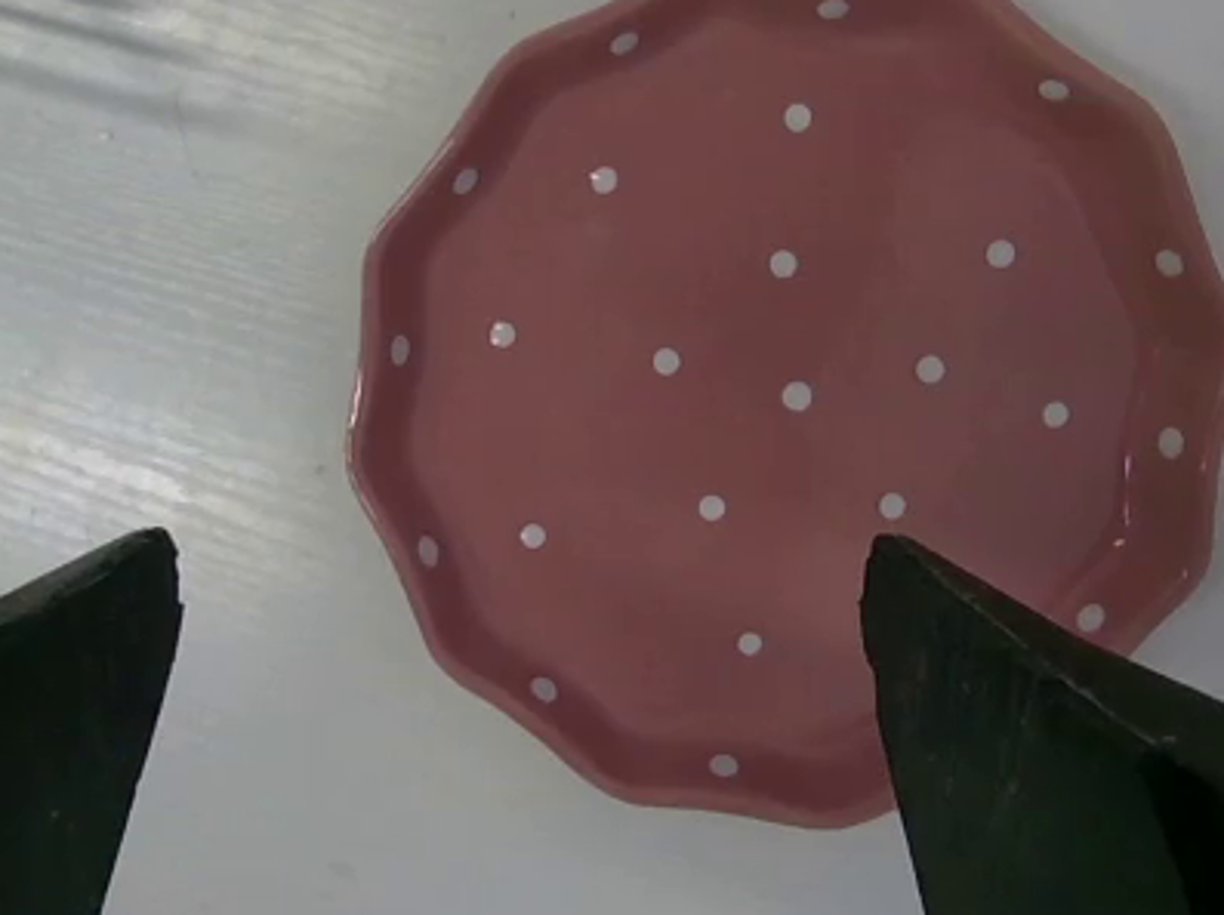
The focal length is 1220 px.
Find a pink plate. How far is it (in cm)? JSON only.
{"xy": [790, 260], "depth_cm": 28.0}
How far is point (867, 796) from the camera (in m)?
0.284
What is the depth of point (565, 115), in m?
0.276
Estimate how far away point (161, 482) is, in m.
0.304
